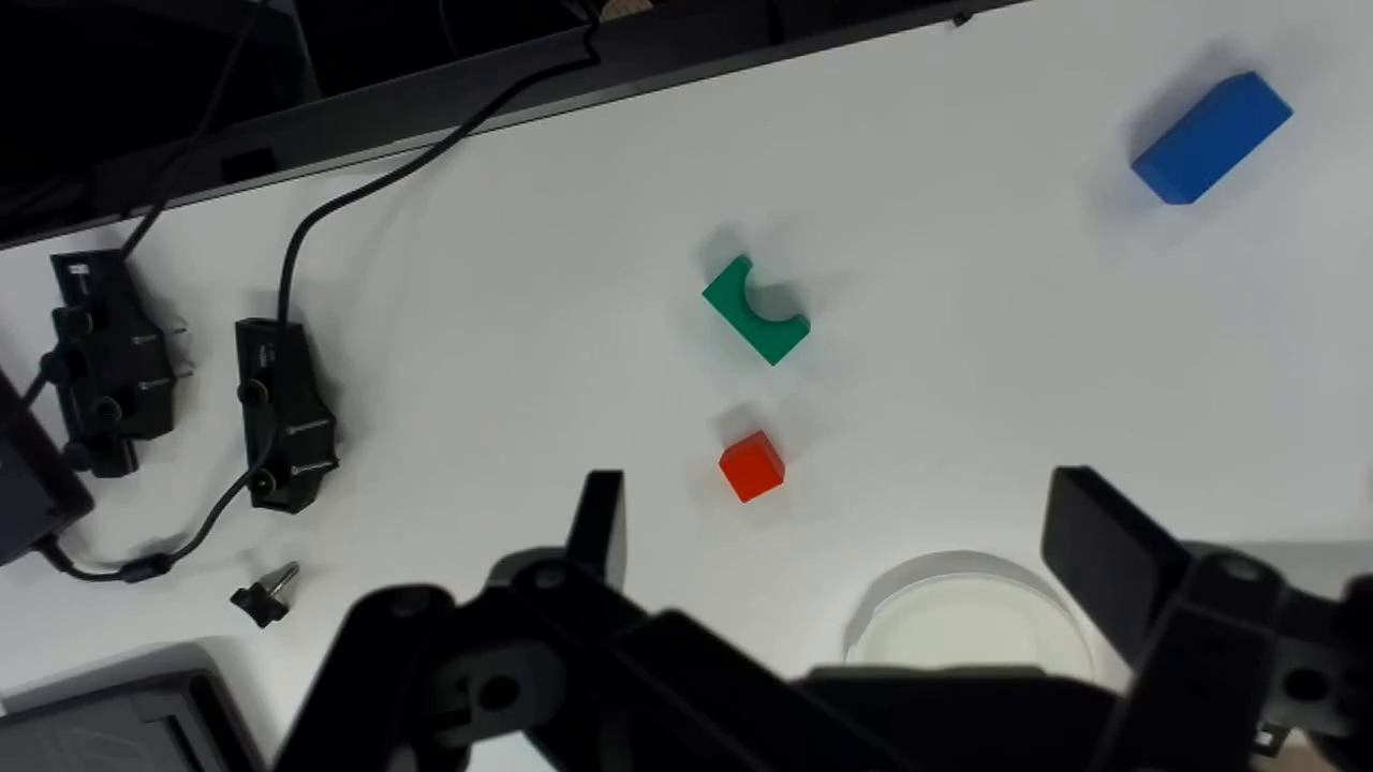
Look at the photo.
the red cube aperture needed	0.036 metres
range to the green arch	0.454 metres
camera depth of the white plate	0.499 metres
